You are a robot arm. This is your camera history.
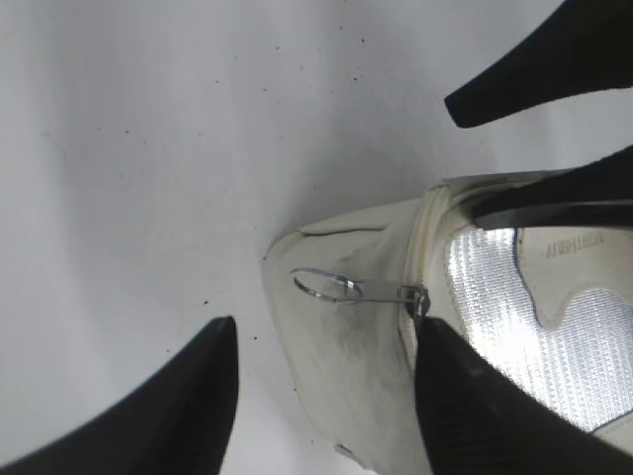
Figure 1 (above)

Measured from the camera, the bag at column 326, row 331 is 8.7 inches away.
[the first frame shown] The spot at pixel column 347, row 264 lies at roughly 8.2 inches from the camera.
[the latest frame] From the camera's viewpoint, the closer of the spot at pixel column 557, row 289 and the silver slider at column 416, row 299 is the silver slider at column 416, row 299.
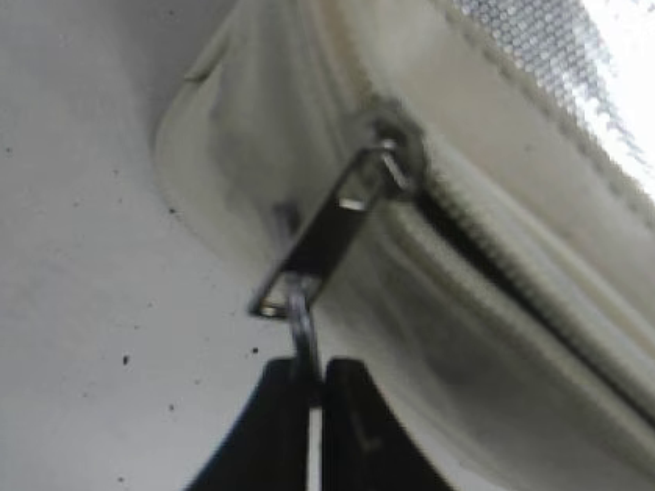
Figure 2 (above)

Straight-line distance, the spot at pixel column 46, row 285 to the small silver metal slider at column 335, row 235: 5.0 inches.
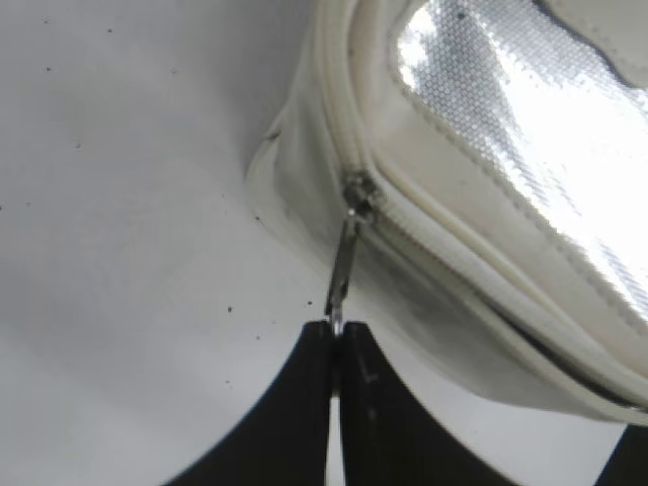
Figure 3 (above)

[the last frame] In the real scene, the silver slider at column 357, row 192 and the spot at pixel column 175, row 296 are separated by 5.6 inches, point to point.
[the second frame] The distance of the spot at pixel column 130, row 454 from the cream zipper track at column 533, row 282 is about 5.9 inches.
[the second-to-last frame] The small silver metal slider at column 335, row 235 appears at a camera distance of 4.0 inches.
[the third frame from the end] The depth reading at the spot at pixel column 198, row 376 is 3.5 inches.
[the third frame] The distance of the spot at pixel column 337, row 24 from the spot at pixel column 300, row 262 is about 5.8 inches.
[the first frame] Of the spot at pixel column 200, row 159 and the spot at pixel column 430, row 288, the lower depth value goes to the spot at pixel column 430, row 288.
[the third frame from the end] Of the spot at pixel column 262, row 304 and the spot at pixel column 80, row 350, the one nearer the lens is the spot at pixel column 80, row 350.
